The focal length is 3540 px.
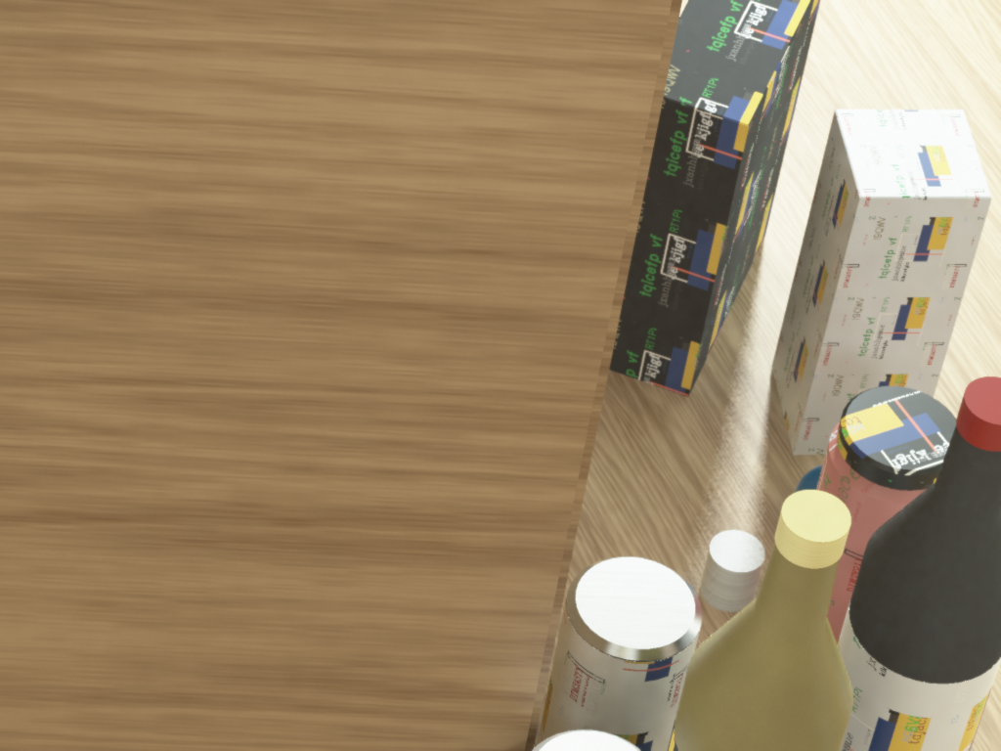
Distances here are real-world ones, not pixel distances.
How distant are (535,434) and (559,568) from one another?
8.7 centimetres

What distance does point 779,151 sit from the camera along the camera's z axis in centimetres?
200.0

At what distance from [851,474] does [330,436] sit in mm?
360

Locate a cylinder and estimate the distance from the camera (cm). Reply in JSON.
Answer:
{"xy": [732, 570], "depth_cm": 184.4}

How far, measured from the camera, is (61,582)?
1.556 metres

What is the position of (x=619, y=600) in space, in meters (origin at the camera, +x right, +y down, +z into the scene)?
(0.057, 0.108, 1.699)

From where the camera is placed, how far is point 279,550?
5.075ft

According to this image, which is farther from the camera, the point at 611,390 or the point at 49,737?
the point at 611,390

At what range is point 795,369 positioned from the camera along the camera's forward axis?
6.387 feet

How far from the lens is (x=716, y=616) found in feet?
6.110

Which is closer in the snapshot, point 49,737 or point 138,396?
point 138,396

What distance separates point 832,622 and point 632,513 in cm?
14.1

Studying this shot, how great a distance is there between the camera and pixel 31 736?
1631 mm

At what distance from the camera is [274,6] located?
1.328 metres

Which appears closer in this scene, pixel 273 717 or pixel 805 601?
pixel 805 601

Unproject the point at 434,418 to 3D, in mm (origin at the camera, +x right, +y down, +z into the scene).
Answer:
(-28, 18, 1492)

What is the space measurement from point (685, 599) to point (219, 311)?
0.359 m

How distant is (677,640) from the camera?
1686 millimetres
